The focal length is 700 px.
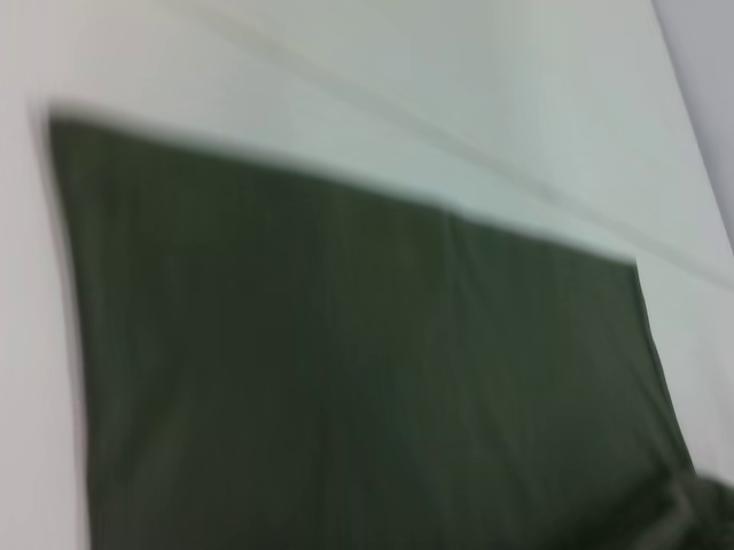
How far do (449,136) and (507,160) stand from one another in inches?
2.85

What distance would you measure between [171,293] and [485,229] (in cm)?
25.7

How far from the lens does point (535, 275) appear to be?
505 millimetres

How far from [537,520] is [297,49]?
30.4 cm

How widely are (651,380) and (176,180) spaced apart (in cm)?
43.6

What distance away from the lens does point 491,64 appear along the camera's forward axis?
577 mm

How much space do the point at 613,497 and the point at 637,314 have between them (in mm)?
187

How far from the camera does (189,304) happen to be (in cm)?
29.0

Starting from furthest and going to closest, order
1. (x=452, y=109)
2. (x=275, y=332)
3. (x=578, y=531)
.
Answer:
(x=452, y=109) > (x=578, y=531) > (x=275, y=332)

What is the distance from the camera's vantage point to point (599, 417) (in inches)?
19.59

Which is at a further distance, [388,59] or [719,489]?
[719,489]

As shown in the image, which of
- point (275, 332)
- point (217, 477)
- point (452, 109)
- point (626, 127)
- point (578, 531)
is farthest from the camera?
point (626, 127)

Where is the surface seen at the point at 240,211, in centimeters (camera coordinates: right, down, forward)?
(-5.5, -3.2, 32.6)

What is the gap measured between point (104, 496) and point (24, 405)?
4.1cm

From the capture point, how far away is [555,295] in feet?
1.70

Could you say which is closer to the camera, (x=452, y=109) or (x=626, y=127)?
(x=452, y=109)

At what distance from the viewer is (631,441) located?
51.7 cm

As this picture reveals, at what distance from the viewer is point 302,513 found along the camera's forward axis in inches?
11.45

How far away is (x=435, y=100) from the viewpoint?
493 millimetres

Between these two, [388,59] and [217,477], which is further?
[388,59]

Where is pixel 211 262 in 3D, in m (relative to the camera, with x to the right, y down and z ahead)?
(-0.064, -0.007, 0.304)

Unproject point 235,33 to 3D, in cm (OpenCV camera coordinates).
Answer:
(-6.5, -12.9, 36.9)

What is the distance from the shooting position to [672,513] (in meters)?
0.51
